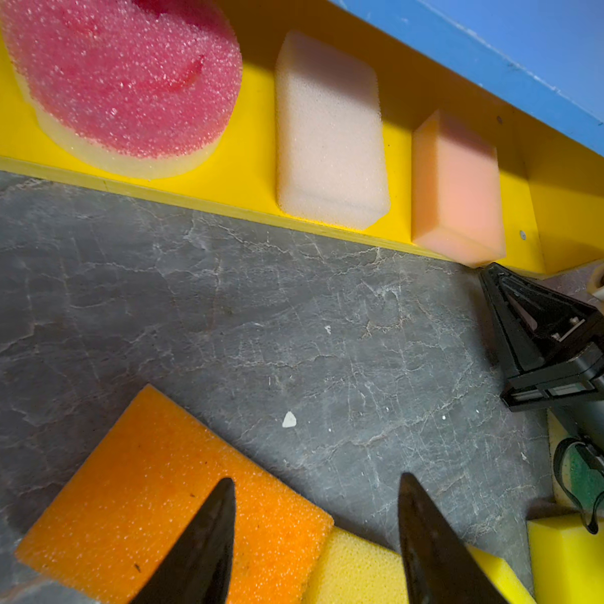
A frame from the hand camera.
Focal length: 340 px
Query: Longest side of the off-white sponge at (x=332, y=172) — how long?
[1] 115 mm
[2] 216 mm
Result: 1
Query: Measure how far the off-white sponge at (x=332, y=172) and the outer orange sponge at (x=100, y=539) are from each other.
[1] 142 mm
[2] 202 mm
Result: 2
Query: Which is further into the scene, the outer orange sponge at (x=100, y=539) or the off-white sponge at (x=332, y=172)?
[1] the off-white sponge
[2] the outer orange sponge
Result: 1
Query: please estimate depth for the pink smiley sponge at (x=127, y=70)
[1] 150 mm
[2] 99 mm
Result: 1
